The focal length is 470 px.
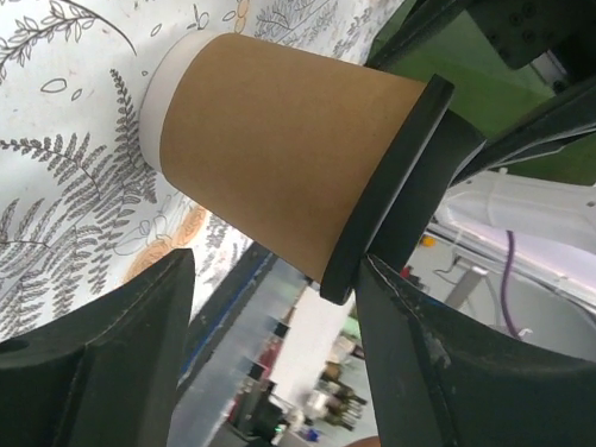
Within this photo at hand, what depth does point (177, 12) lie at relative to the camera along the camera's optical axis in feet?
0.511

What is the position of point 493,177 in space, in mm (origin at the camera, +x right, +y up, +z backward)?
(216, 51, -524)

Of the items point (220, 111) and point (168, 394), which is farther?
point (220, 111)

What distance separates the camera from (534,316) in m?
0.950

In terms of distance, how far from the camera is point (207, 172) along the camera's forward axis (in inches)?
6.27

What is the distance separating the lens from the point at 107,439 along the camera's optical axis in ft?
0.257

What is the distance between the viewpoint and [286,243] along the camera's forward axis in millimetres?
156

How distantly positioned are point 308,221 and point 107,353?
8.0cm

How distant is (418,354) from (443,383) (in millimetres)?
12

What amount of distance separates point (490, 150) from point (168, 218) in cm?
14.8

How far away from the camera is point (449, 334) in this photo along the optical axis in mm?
83

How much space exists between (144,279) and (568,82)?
0.690 feet

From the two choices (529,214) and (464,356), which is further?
(529,214)

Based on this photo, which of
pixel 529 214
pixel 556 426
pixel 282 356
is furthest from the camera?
pixel 282 356

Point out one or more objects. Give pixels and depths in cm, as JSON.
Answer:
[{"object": "cup", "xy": [281, 165], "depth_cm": 14.5}, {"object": "lid", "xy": [380, 196], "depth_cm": 13.4}]

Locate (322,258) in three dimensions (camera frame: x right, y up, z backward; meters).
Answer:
(0.008, -0.011, -0.149)

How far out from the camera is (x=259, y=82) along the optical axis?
15.0cm

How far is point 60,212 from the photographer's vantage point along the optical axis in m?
0.148
